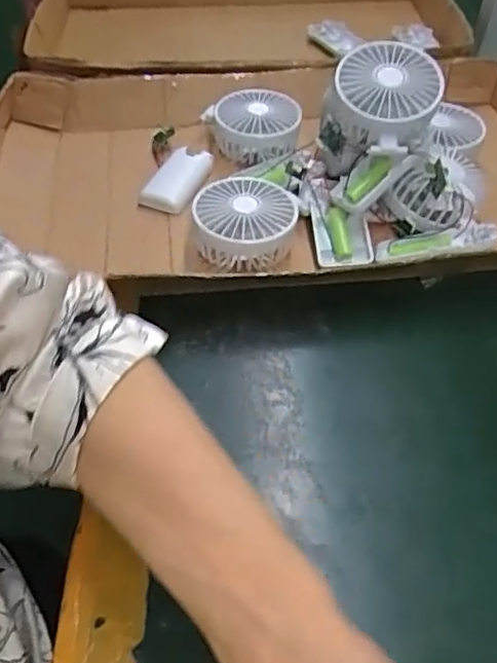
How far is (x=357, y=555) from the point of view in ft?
1.202

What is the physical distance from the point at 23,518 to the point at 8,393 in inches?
8.44

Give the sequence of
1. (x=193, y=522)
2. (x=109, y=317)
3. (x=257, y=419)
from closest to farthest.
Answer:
(x=193, y=522)
(x=109, y=317)
(x=257, y=419)

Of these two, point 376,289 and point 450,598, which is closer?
point 450,598

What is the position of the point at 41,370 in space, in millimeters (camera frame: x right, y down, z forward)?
(-104, 19, 309)

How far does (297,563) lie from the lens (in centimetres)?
25.4

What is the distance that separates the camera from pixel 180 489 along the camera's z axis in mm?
277

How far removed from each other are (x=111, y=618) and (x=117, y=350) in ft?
0.484

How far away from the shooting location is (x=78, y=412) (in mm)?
306

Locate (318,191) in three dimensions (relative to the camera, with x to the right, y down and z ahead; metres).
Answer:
(0.064, -0.128, 0.570)

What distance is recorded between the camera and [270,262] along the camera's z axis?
0.523 m

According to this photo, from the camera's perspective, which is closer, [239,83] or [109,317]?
[109,317]

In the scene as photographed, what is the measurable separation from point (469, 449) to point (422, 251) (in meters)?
0.162

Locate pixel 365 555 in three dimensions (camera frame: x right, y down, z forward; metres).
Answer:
(0.066, 0.128, 0.366)

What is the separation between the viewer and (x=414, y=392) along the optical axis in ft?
1.493

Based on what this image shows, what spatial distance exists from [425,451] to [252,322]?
0.161 meters

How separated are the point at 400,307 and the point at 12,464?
32.4 centimetres

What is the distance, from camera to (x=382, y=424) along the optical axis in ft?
1.428

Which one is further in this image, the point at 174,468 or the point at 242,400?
the point at 242,400

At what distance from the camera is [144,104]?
636mm

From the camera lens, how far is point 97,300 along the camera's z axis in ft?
1.089

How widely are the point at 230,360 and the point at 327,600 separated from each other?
240 mm

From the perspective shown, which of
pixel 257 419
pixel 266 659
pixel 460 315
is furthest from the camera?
pixel 460 315
